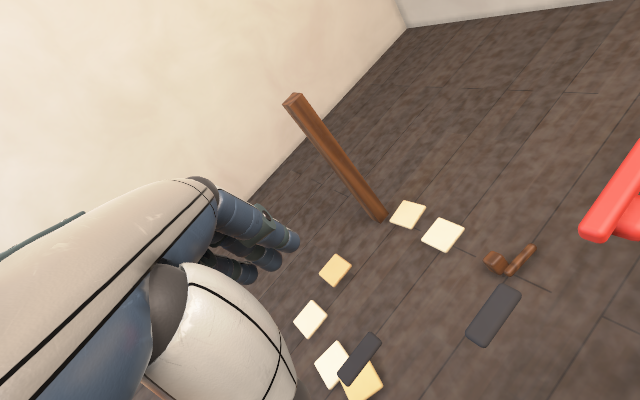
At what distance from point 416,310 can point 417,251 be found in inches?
9.16

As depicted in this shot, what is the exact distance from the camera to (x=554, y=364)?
2.898 ft

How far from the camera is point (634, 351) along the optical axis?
32.15 inches

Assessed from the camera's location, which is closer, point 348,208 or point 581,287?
point 581,287

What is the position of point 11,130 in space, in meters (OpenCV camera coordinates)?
(-1.386, -0.312, 1.569)

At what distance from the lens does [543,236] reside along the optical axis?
109.7 cm

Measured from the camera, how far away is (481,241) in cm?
120.2

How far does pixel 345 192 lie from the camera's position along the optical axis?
1782 mm

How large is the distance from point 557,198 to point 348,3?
1.804 meters

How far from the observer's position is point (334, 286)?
1423 millimetres

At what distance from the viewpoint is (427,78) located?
202.0 cm

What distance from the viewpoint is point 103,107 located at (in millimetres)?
1729

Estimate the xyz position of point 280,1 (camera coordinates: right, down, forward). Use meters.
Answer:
(-0.231, -1.159, 2.040)

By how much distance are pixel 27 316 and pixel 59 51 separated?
202.3cm

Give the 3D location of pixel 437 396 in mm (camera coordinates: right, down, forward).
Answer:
(331, 553, 983)

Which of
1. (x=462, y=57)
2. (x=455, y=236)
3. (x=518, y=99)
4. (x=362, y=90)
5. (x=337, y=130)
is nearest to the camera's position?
(x=455, y=236)

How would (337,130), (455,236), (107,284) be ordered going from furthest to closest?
(337,130) > (455,236) > (107,284)

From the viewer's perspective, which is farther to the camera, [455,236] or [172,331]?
[455,236]

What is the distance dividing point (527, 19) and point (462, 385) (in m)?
1.846

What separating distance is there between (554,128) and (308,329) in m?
1.212

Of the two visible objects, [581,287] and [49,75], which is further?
[49,75]

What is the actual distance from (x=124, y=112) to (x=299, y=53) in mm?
1073

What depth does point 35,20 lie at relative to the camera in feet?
4.946
